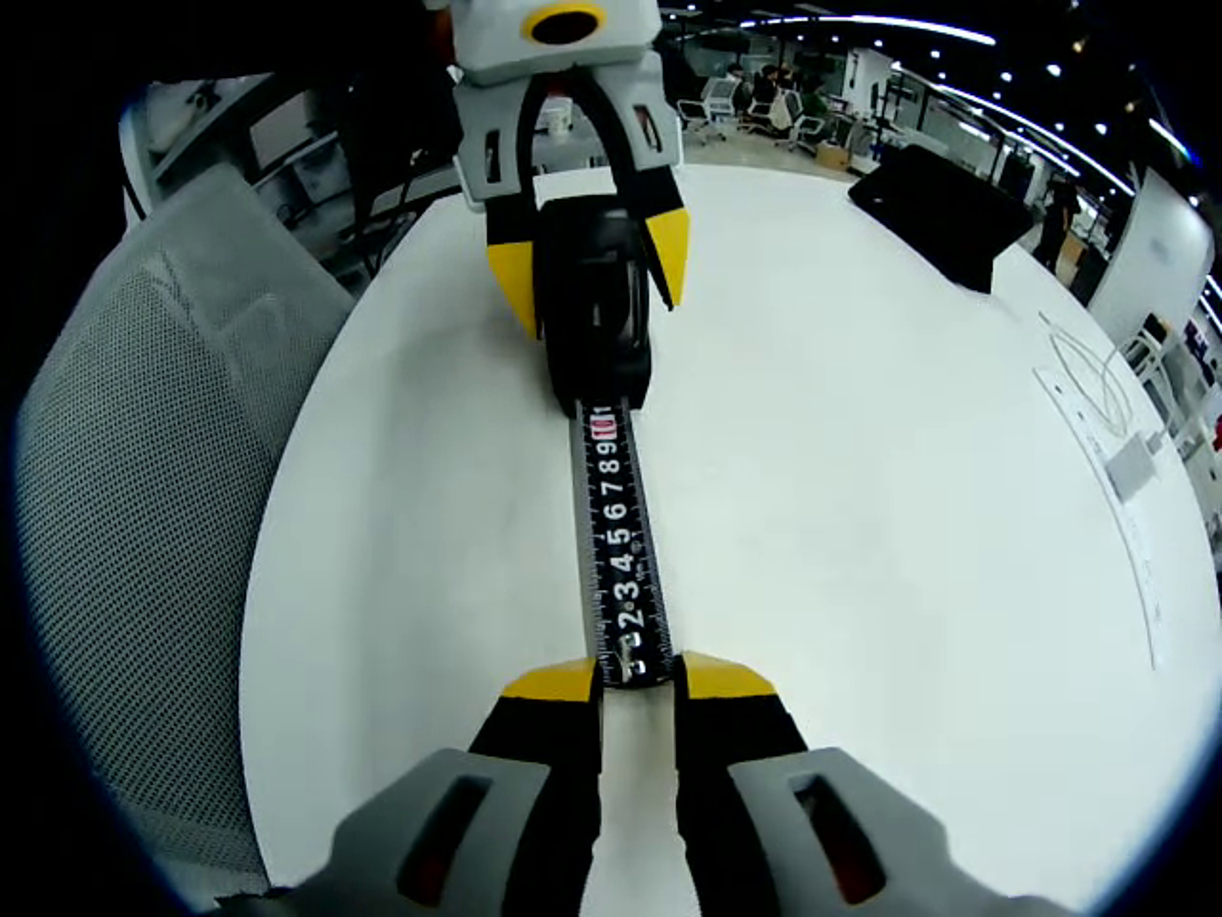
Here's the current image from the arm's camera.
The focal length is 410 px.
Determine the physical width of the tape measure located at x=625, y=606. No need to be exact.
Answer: About 1 in.
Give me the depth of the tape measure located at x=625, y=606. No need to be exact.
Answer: About 5 in.
